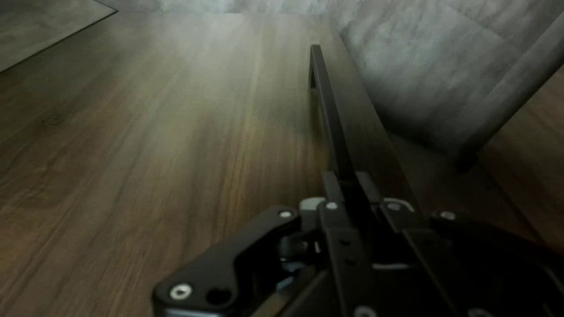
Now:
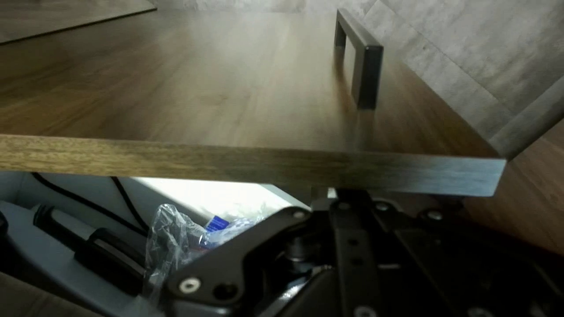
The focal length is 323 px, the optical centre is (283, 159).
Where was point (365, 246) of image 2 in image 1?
on the gripper
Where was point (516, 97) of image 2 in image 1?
[524, 31]
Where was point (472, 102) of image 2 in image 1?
[475, 46]
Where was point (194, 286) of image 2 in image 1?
on the gripper
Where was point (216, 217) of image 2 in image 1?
hidden
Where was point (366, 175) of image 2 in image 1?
moved
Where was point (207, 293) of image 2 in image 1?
on the gripper
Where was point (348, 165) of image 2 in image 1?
moved
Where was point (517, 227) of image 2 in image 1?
[537, 177]
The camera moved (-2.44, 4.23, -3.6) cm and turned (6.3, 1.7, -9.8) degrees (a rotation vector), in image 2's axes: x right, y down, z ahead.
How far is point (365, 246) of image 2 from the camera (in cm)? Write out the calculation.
Match in image 1: it moves with the camera, so can't triangulate
Depth ≈ 9.6 cm
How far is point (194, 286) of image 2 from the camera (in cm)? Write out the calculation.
Match in image 1: it moves with the camera, so can't triangulate
Depth ≈ 8.5 cm
